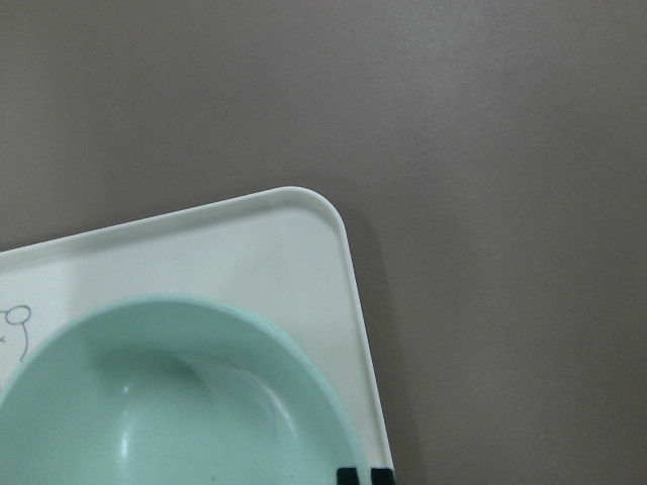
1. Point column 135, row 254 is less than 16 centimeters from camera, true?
No
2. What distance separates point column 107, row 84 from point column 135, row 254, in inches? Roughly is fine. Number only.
5
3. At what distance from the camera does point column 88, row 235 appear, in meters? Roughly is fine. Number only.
0.30
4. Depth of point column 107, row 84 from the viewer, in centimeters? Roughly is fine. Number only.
32
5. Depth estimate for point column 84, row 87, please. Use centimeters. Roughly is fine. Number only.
32
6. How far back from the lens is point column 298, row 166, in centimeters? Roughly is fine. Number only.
29
